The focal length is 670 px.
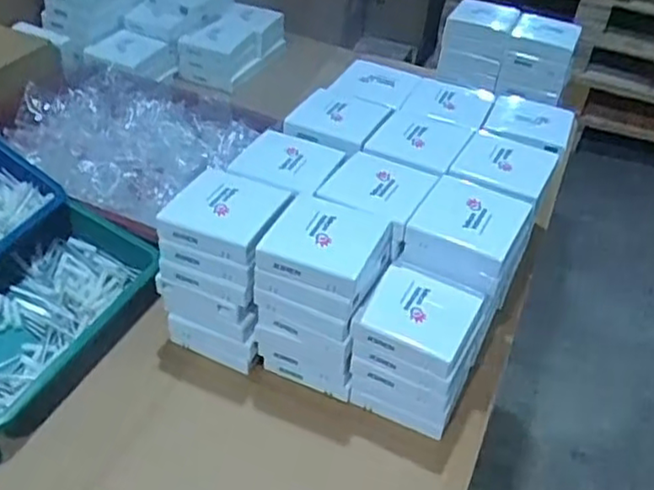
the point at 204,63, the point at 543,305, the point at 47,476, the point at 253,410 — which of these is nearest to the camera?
the point at 47,476

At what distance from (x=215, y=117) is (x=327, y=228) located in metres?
0.335

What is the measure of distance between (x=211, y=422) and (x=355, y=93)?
0.362 metres

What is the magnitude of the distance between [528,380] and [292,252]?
1.226 meters

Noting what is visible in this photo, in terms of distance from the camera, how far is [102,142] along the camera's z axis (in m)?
0.805

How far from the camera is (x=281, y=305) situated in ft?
1.814

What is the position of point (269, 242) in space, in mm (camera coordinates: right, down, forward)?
(-45, -2, 526)

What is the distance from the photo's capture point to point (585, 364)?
165.8 cm

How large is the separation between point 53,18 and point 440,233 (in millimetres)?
666

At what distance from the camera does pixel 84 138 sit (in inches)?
31.82

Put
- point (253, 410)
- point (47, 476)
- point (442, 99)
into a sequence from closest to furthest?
point (47, 476) < point (253, 410) < point (442, 99)

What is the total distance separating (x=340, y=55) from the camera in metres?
1.070

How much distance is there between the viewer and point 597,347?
1675 millimetres

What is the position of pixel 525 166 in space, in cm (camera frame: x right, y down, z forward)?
(18.7, -7.4, 63.4)

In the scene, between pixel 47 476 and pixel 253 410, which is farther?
pixel 253 410

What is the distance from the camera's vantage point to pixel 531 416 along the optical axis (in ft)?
4.936

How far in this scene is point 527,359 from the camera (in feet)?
5.372

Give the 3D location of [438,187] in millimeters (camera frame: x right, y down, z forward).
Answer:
(98, -51, 593)

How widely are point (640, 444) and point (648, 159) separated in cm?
96.6

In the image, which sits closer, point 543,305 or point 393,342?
point 393,342

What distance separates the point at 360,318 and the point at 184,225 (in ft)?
0.527

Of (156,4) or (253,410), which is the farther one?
(156,4)

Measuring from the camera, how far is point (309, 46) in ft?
3.459
